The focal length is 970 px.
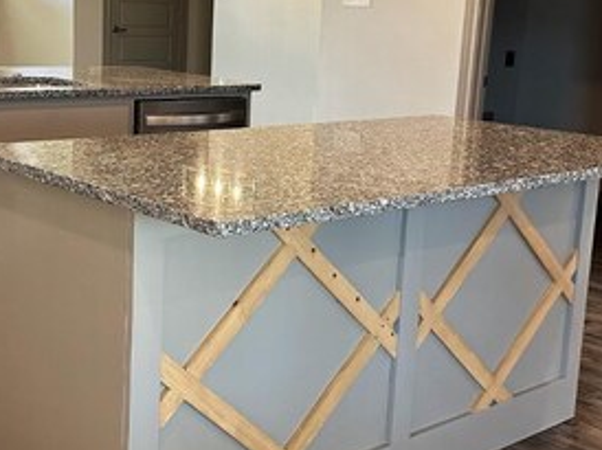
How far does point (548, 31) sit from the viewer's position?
653 centimetres

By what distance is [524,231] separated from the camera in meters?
2.84

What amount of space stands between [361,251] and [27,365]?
83 centimetres

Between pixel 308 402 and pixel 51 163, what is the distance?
32.6 inches

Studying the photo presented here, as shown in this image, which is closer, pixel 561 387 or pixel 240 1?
pixel 561 387

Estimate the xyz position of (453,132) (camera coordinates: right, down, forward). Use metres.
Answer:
(0.47, -0.29, 3.04)

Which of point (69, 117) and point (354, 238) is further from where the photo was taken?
point (69, 117)

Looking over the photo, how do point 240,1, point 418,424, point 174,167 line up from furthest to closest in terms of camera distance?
point 240,1
point 418,424
point 174,167

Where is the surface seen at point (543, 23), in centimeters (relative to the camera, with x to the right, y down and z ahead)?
(161, -135, 653)

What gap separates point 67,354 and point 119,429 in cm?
23

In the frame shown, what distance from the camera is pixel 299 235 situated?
217 centimetres

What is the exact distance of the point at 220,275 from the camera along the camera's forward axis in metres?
2.04

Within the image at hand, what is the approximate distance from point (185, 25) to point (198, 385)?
8.38 meters

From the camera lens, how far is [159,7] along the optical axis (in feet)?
31.9

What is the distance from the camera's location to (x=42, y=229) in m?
2.10

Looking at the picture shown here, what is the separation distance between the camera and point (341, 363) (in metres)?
2.38

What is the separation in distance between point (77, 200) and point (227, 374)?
0.50 m

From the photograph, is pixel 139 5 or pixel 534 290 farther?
pixel 139 5

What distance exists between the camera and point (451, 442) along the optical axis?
9.10 feet

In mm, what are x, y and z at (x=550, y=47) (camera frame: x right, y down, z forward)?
(1651, -1187, 6527)

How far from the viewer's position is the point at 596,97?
252 inches

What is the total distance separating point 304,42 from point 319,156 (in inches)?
216

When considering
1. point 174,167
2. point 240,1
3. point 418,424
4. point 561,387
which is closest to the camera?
point 174,167
